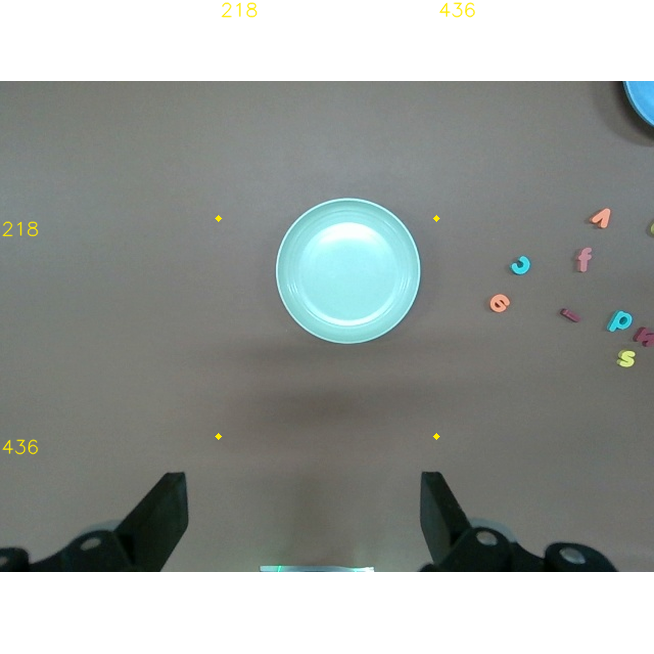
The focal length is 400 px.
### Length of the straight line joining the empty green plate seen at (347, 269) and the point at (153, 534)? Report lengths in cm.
47.0

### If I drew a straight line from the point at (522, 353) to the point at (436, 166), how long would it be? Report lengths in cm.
29.5

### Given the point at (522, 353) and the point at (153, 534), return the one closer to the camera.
point at (153, 534)

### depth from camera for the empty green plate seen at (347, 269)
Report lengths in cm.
56.1

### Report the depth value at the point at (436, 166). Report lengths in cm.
53.4

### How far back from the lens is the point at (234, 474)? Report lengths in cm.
63.6

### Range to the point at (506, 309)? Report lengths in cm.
56.9

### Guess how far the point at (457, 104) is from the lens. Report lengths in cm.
51.8

